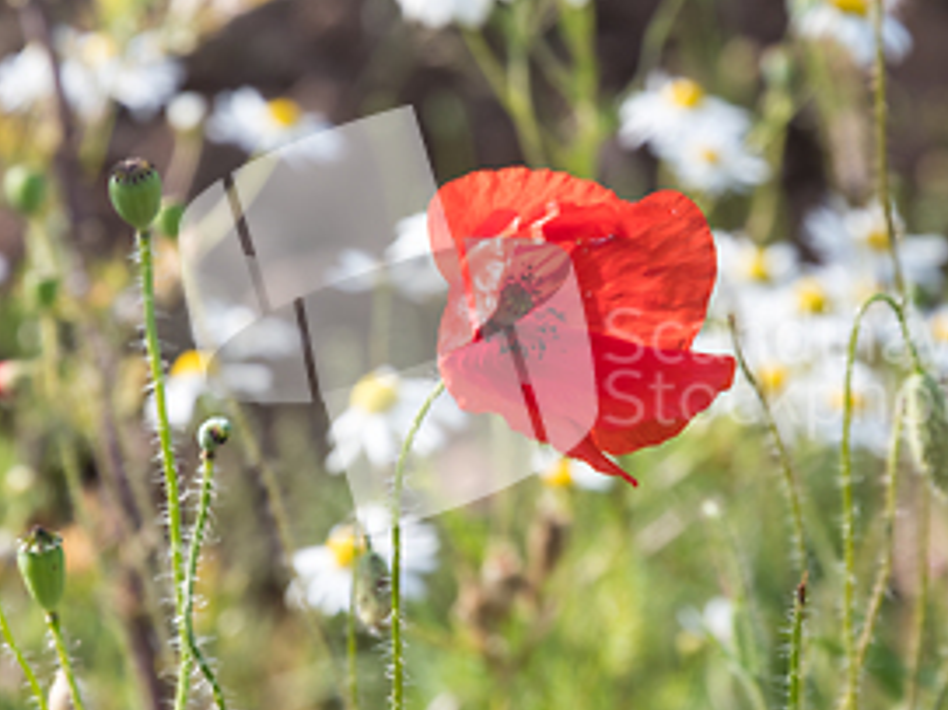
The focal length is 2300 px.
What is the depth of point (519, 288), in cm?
42.0
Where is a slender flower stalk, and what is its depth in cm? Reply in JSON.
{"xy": [397, 655], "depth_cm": 38.9}
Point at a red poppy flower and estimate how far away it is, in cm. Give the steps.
Pixel: (575, 309)
Edge pixels: (442, 187), (687, 421)
Span in pixels = √((687 - 442)² + (421 - 187)²) = 339 px
Real span ≈ 6.2 cm
Distance from the camera = focal length · real span / span in pixels = 2300 · 6.2 / 339 = 42.1 cm
